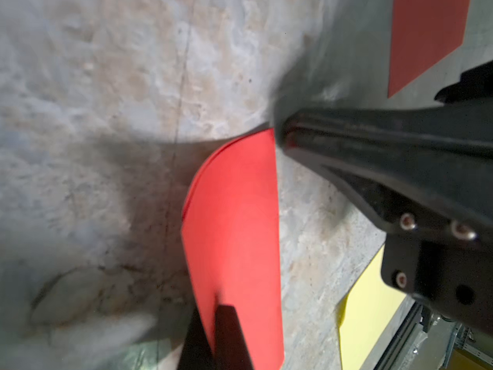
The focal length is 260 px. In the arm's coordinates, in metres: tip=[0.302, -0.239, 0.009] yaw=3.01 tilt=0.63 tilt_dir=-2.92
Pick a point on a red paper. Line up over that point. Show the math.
Red paper: pixel (230, 215)
Where the gripper would land: (205, 309)
Offset right in the image ≈ 0.010 m
Offset up in the image ≈ 0.035 m
Image right, in the arm's axes = (cos(yaw), sin(yaw)) = (cos(3.01), sin(3.01)) = (-0.991, 0.131)
Image up, in the arm's axes = (-sin(yaw), cos(yaw)) = (-0.131, -0.991)
Move = offset right × image right + offset up × image up = 0.010 × (-0.991, 0.131) + 0.035 × (-0.131, -0.991) = (-0.014, -0.033) m
Goal = tip + move = (0.302, -0.239) + (-0.014, -0.033) = (0.288, -0.272) m
Length of the move = √((-0.014)² + (-0.033)²) = 0.036 m
Lined up to begin with (within 0.02 m)? 0.036 ≥ 0.02, so no
